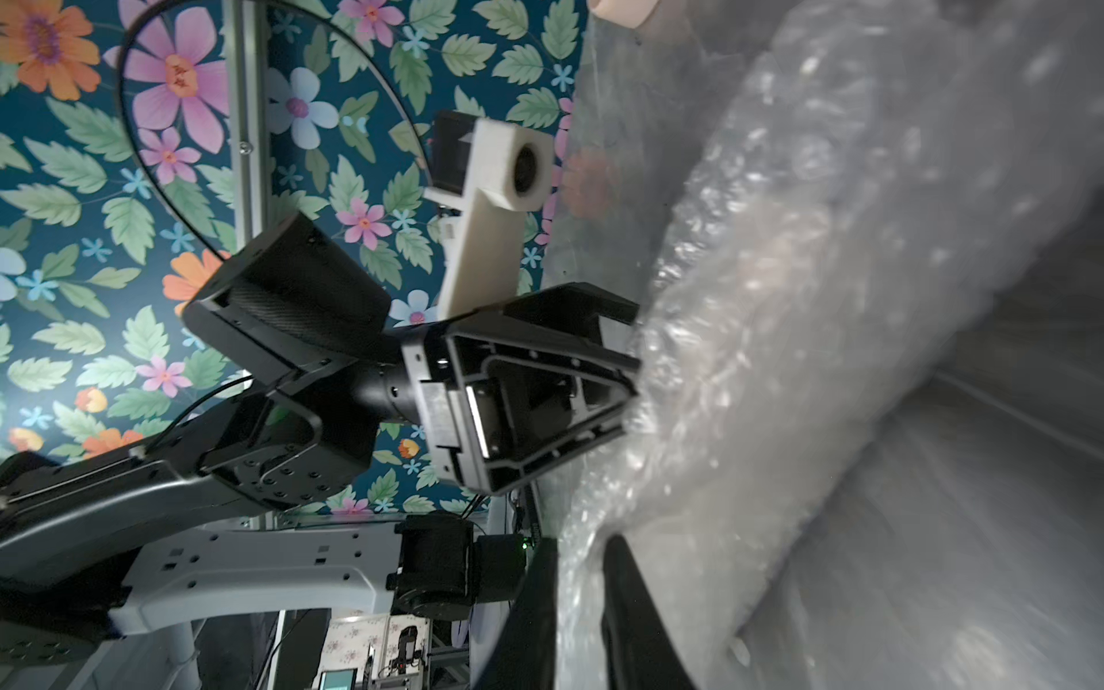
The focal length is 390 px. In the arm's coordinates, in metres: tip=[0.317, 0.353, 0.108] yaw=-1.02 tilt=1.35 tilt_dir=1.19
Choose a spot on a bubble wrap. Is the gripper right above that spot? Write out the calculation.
Bubble wrap: at (876, 92)
Going straight down, the gripper lands at: (847, 553)
Gap right in the picture ≈ 0.082 m
Gap up in the picture ≈ 0.060 m
Picture right, in the arm's axes = (cos(yaw), sin(yaw)) = (cos(-1.02), sin(-1.02)) = (0.523, -0.852)
Picture up, in the arm's axes = (-sin(yaw), cos(yaw)) = (0.852, 0.523)
Move = gap right * picture right + gap up * picture up = 0.082 * (0.523, -0.852) + 0.060 * (0.852, 0.523) = (0.094, -0.038) m
Goal = tip + move = (0.317, 0.353) + (0.094, -0.038) = (0.411, 0.315) m
Length of the move = sqrt(0.094^2 + (-0.038)^2) = 0.101 m
Lined up (within 0.02 m)? 0.101 >= 0.02, so no
